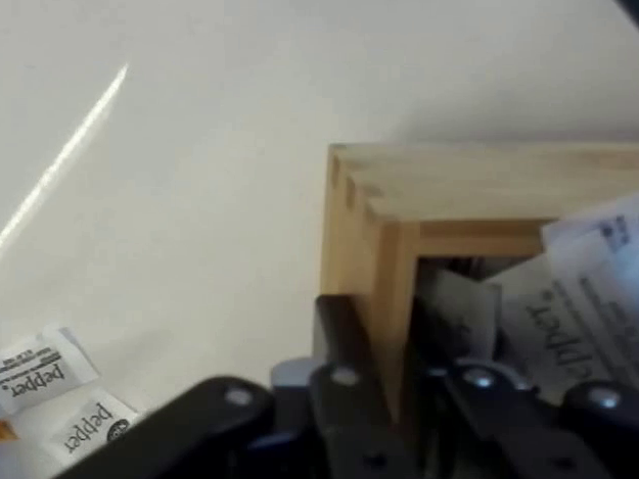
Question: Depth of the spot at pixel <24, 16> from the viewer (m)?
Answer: 0.203 m.

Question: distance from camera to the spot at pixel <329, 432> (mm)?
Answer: Around 105 mm.

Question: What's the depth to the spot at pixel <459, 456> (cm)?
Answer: Roughly 11.8 cm from the viewpoint.

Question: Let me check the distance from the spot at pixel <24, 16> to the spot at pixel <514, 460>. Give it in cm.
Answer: I get 17.4 cm.

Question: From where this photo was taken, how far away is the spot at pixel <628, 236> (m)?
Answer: It's about 0.140 m away.

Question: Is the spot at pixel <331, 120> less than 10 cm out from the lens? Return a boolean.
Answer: False

